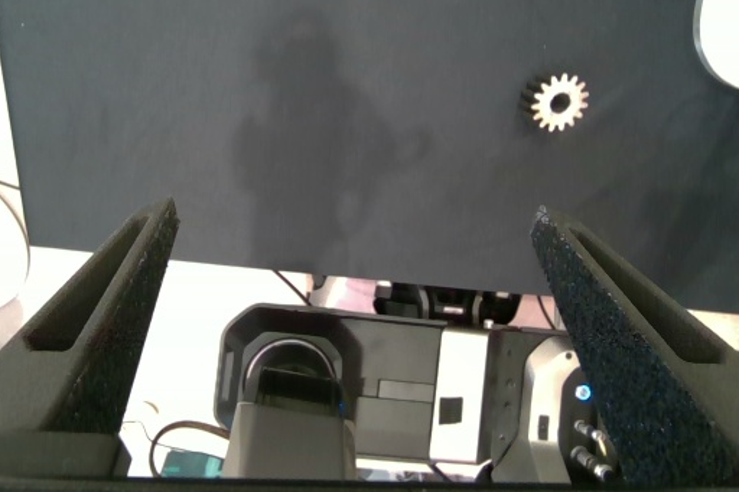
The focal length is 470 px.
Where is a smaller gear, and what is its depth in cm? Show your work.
Location: (554, 95)
Opposite edges: (525, 110), (586, 97)
Apparent span = √((586 − 525)² + (110 − 97)²) = 62 px
Actual span ≈ 4.4 cm
Depth = focal length × actual span / apparent span = 470 × 4.4 / 62 = 33.4 cm
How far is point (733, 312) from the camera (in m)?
0.444
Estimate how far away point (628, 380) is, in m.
0.085
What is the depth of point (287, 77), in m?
0.363
